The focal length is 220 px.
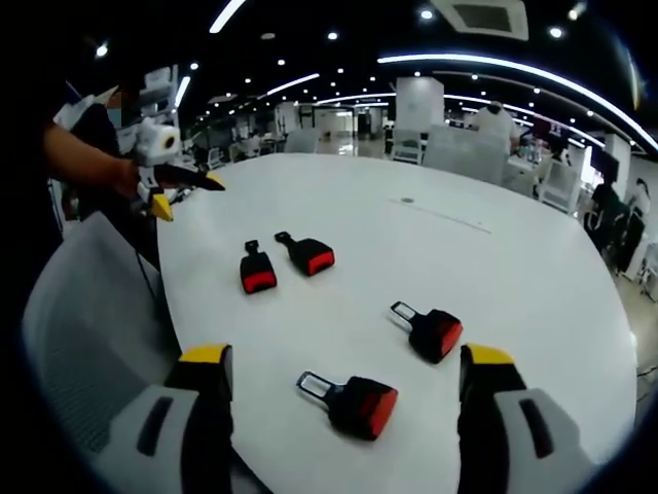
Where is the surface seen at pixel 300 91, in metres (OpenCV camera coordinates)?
(-1.134, -5.177, 5.481)

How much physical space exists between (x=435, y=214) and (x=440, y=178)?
0.453 meters

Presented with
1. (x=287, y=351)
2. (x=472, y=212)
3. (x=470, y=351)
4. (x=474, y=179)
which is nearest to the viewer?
(x=470, y=351)

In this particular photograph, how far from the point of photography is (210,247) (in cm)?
40.9

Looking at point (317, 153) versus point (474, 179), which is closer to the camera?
point (474, 179)

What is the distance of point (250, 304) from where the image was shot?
10.83 inches

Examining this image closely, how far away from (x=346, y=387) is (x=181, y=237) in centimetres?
53.8

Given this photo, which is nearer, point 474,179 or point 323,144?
point 474,179

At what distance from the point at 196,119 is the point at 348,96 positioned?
4.731m

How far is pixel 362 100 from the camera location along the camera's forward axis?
5.430 m

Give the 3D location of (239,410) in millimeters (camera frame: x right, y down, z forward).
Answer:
(-92, 149, 152)

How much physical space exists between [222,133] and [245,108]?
3.415 feet

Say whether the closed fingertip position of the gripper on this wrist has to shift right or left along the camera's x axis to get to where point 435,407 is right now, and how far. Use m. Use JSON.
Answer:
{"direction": "right", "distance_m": 0.088}

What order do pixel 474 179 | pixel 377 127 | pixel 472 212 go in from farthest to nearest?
pixel 377 127, pixel 474 179, pixel 472 212

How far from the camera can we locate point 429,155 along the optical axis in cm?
105.5

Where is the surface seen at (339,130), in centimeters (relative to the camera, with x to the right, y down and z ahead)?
(10.9, -374.3, 588.2)

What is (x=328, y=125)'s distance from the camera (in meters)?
5.844

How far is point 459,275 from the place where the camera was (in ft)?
1.001

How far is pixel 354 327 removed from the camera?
9.45 inches

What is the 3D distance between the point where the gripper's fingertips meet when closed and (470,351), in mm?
76

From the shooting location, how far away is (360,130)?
18.647 feet

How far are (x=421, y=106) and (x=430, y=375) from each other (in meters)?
5.470

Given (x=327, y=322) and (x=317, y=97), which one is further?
(x=317, y=97)

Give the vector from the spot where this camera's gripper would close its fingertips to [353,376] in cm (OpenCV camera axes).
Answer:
(1.3, 5.9, 6.3)

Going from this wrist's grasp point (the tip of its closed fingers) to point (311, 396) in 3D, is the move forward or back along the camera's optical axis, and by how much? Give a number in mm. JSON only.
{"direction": "forward", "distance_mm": 45}

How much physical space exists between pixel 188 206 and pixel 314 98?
23.011 ft

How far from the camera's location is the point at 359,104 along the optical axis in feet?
18.086
